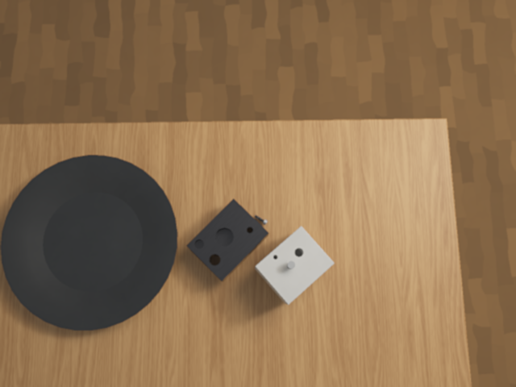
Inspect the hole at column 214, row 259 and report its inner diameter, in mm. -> 16 millimetres
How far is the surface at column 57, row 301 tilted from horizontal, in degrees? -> 19°
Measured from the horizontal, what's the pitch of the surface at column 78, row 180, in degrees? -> 18°
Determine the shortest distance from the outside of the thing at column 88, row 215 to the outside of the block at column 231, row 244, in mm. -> 15 millimetres
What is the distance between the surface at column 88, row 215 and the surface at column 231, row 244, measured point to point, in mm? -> 224 millimetres
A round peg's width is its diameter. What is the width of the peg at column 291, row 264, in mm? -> 10 millimetres
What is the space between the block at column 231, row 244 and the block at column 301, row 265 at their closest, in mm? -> 20 millimetres
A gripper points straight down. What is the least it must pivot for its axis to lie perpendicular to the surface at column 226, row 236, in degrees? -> 0°
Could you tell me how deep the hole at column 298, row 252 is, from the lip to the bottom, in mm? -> 24 millimetres
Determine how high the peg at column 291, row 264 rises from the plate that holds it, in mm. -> 12 millimetres
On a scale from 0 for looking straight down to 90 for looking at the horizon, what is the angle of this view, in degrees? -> 11°
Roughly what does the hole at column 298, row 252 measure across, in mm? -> 12 millimetres
